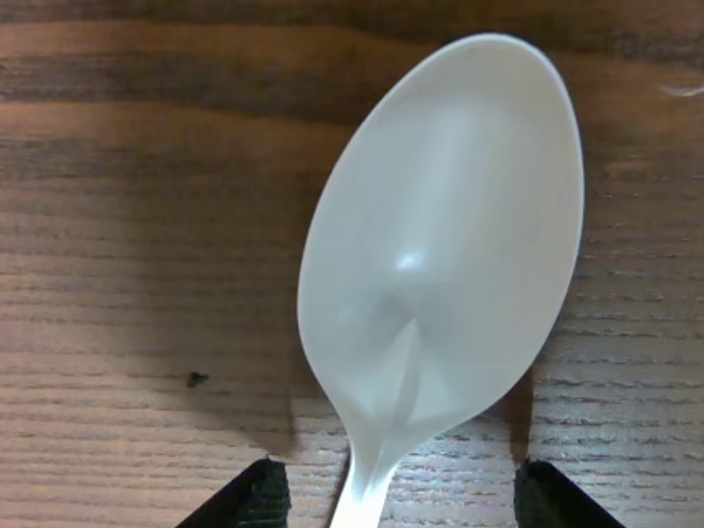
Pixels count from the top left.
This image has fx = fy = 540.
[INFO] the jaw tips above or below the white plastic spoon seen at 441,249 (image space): Below.
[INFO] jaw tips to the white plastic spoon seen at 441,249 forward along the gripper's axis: 0.9 cm.
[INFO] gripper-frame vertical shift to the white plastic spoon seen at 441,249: Up by 4.2 cm.
